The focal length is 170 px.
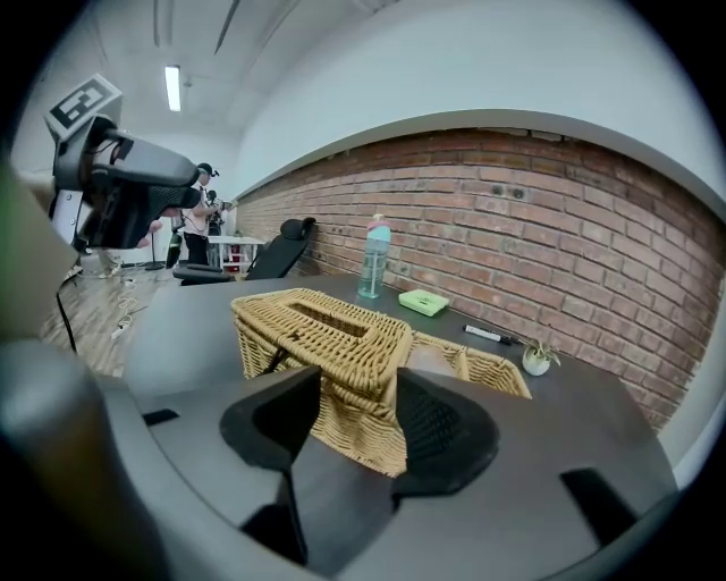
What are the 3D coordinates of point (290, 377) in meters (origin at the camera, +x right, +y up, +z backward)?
(-0.035, -0.045, -0.075)

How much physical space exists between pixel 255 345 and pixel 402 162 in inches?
33.10

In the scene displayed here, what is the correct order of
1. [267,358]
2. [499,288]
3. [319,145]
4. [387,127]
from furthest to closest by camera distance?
[319,145] → [387,127] → [499,288] → [267,358]

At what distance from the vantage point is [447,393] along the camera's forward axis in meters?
0.06

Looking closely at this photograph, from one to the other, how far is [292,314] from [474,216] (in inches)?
25.10

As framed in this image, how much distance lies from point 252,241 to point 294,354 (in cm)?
204.5

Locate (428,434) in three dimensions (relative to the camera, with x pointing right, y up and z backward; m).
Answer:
(0.031, -0.068, -0.062)

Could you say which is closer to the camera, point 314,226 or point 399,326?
point 399,326

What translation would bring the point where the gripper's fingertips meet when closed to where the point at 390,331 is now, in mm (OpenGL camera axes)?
(39, 3, -76)

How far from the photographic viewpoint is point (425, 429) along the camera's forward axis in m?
0.06

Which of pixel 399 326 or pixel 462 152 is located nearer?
pixel 399 326

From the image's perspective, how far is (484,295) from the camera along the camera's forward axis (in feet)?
1.68

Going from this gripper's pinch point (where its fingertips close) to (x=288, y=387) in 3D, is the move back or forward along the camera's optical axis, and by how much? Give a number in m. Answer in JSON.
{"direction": "back", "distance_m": 0.041}

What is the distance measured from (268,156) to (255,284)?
169.3cm

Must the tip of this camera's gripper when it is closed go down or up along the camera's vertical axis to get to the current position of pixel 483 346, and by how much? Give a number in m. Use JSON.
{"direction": "down", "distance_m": 0.097}

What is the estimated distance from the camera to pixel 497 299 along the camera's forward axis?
1.591ft

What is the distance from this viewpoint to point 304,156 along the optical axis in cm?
92.4

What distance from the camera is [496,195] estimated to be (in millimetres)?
445

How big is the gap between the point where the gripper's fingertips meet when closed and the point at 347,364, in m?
0.02

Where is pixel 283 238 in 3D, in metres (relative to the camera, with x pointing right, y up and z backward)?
(-0.556, 0.339, -1.127)

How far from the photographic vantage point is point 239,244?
5.178ft

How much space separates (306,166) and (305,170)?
0.121ft

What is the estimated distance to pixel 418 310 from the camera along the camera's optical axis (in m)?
0.51

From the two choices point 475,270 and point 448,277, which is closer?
point 475,270

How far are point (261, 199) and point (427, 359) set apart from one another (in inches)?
98.12

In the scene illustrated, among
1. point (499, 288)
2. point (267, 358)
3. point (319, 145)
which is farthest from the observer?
point (319, 145)

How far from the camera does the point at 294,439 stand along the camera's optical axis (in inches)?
2.47
